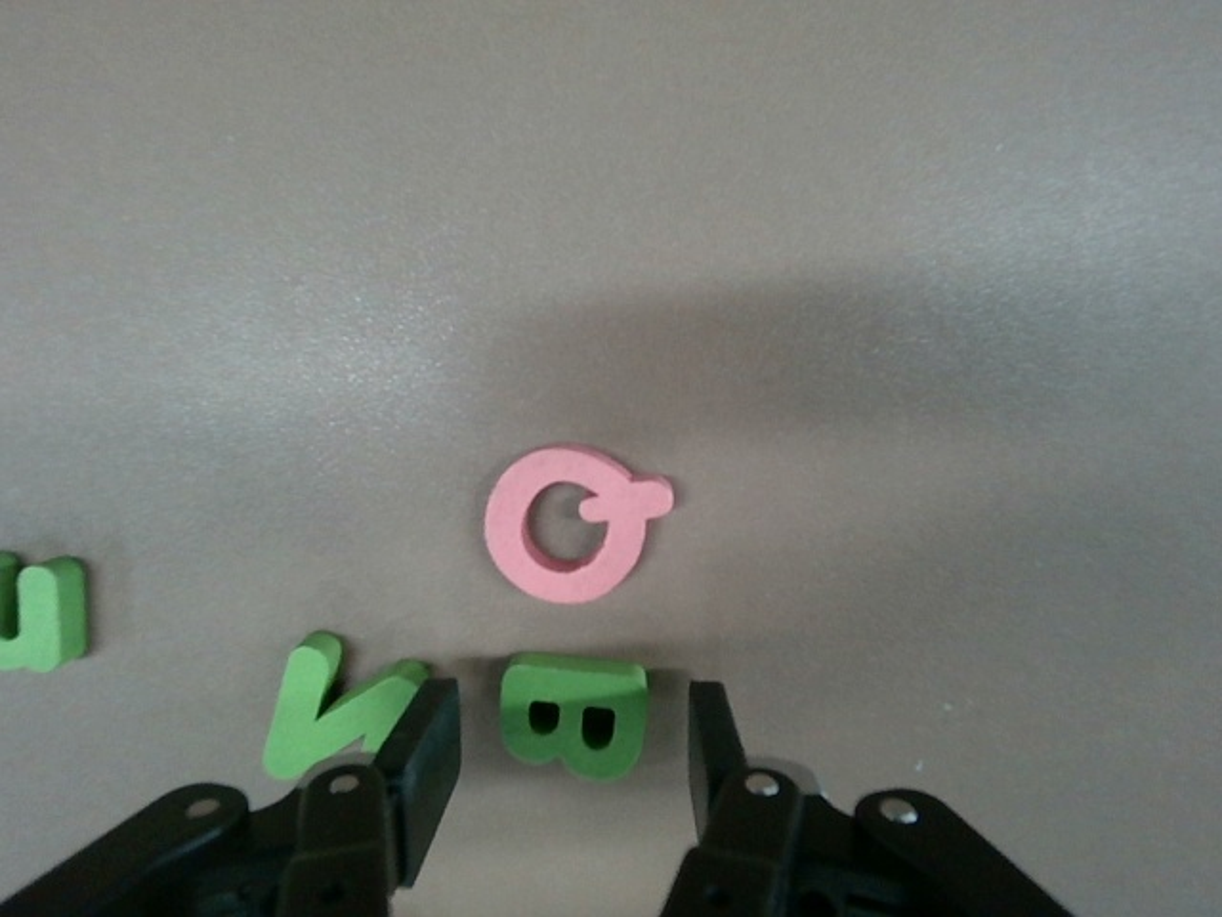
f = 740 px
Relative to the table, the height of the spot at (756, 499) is 0.000m.
